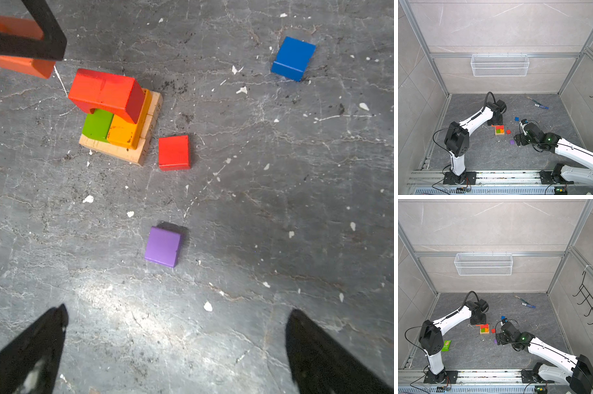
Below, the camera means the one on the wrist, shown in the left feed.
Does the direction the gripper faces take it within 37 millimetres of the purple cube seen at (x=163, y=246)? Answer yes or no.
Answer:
No.
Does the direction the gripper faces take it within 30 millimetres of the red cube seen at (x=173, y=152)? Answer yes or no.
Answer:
Yes.
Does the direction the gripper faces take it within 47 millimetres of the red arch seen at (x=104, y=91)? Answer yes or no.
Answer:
No.
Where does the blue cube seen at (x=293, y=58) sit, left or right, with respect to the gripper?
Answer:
Right.
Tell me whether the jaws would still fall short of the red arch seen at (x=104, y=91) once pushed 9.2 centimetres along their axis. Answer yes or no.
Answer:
Yes.
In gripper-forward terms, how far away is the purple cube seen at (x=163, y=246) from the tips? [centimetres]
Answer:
About 10.9 centimetres.
